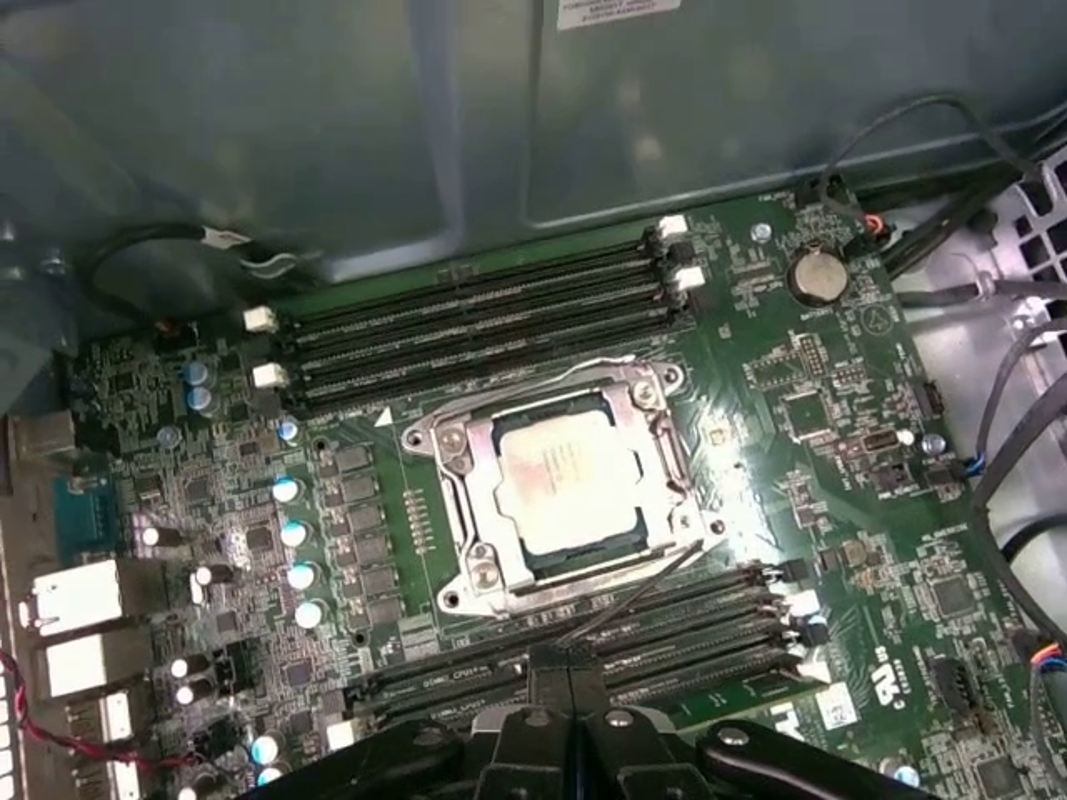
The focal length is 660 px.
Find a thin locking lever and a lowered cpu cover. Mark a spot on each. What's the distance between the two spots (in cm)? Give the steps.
Thin locking lever: at (642, 587), depth ≈ 22.2 cm
Lowered cpu cover: at (659, 437), depth ≈ 23.0 cm
Offset across the image ≈ 5.1 cm
Depth offset = 23.0 − 22.2 = 0.8 cm
Straight-line distance = √(offset across the image² + depth offset²) = √(5.1² + 0.8²) = 5.2 cm
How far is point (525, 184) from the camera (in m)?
0.214
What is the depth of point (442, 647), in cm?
21.7
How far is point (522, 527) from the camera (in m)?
0.219
